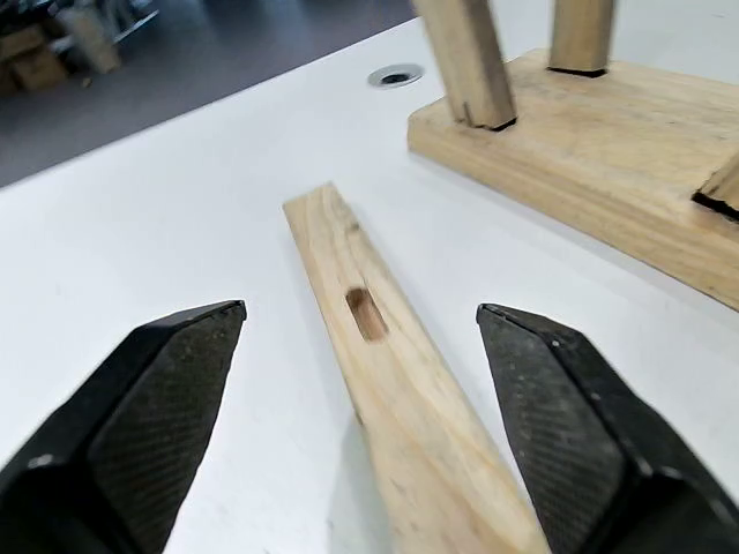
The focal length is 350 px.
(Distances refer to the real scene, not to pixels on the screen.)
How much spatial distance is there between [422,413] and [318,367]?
53 millimetres

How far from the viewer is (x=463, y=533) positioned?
93 millimetres

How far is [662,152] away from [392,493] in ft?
0.66

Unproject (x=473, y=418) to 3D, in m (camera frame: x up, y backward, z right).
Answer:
(-0.039, -0.111, 0.033)

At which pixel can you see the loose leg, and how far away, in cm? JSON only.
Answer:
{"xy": [397, 387], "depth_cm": 12.1}

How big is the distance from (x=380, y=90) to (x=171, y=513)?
34.5 cm

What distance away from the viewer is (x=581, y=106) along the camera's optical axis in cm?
21.3

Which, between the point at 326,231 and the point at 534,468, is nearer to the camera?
the point at 534,468

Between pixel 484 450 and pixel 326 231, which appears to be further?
pixel 326 231

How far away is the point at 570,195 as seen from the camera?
17.8cm

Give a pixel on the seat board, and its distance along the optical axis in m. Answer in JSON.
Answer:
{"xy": [599, 143], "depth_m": 0.186}

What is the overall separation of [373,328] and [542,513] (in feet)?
0.30

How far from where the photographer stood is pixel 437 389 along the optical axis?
0.12 m

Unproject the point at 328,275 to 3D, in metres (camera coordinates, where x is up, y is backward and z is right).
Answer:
(0.009, -0.160, -0.019)

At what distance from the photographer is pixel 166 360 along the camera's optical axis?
0.209ft

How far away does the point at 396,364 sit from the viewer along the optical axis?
127 millimetres

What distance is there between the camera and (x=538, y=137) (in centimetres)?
19.9

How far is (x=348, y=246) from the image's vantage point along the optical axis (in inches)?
6.71

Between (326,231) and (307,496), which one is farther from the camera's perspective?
(326,231)
